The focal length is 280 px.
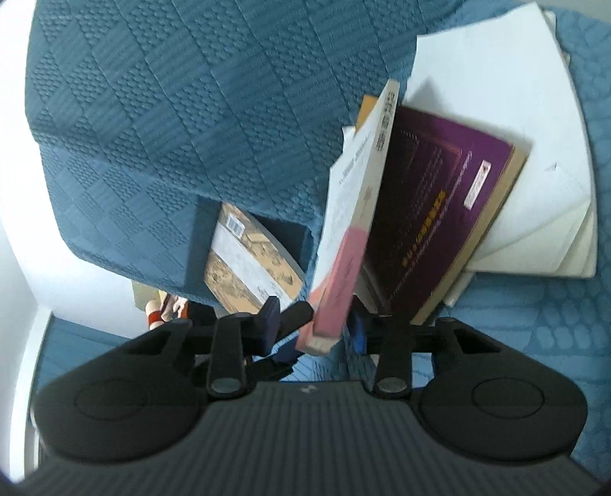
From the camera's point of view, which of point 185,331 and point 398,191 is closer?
point 185,331

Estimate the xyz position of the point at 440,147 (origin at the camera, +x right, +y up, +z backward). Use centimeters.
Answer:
(8.8, 6.4, -17.5)

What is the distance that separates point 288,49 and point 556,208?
0.27 metres

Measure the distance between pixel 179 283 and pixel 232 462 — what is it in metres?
0.61

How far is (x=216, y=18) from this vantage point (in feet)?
0.70

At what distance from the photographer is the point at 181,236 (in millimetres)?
469

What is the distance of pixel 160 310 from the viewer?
4.871 ft

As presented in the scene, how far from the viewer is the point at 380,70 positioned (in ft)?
0.86

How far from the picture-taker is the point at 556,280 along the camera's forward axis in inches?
4.07

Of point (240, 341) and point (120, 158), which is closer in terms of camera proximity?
point (240, 341)

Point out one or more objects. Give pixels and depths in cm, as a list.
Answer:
- purple book (443, 214): 16.7 cm
- blue cushion (172, 126): 29.3 cm
- white booklets (541, 143): 11.3 cm

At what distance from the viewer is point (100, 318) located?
2.11 meters

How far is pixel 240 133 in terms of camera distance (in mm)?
308

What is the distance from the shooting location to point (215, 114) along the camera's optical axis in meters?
0.29

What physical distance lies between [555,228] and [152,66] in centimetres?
37.8

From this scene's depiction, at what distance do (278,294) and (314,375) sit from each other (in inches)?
6.45

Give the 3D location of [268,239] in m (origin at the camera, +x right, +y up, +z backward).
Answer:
(-0.063, 0.003, -0.417)

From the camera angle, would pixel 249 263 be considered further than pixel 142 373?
Yes
